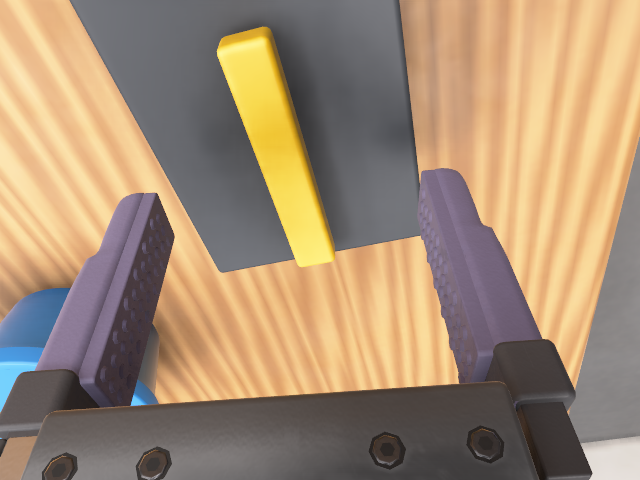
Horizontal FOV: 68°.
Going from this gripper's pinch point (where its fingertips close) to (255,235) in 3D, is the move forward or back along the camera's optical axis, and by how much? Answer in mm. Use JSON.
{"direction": "forward", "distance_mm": 40}

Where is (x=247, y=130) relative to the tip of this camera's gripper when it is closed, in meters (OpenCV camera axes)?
(-0.012, -0.020, 0.001)

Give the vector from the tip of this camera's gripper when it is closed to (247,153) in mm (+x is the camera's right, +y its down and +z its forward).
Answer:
(-15, -17, 17)

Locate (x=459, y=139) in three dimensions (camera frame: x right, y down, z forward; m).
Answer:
(0.060, -0.043, 0.203)

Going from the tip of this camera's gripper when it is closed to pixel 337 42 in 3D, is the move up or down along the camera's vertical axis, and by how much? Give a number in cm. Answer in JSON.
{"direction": "up", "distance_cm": 4.2}

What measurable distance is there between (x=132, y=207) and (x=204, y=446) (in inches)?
2.86

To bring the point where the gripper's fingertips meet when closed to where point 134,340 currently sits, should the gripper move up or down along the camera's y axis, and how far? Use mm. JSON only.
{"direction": "down", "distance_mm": 32}

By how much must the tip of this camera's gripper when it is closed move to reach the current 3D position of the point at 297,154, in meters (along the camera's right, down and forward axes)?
(0.001, -0.015, 0.006)

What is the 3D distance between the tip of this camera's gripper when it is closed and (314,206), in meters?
0.020

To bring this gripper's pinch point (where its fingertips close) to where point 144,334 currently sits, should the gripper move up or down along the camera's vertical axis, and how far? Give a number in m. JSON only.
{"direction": "down", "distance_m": 0.032}

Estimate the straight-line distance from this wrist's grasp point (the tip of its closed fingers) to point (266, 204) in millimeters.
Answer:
33

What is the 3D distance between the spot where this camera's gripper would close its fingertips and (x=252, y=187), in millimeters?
31

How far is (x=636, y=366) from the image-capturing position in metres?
1.705

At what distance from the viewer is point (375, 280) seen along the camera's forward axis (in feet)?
0.859

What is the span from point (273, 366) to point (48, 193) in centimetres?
17.3

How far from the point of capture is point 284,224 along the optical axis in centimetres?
15.4

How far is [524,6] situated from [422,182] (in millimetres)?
93

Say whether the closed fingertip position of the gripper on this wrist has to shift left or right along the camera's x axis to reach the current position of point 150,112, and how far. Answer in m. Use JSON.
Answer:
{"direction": "left", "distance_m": 0.041}

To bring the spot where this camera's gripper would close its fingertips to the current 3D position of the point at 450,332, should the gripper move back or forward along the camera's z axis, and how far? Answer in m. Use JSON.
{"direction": "back", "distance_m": 0.026}

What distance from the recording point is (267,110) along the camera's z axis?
126 mm
